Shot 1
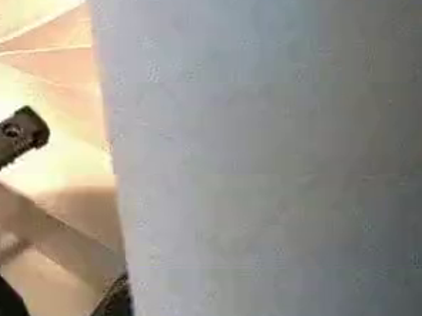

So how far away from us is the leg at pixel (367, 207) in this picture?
I'd say 4.3 centimeters.

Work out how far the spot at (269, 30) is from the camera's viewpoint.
Estimated at 4.1 centimeters.

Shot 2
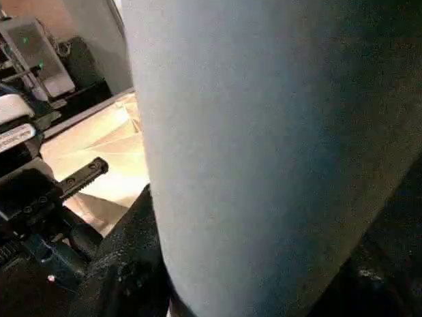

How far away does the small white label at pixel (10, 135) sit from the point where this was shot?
Roughly 18.9 centimeters from the viewpoint.

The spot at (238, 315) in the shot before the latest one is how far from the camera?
5.2 centimeters.

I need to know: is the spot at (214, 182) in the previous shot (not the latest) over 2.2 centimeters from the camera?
Yes.

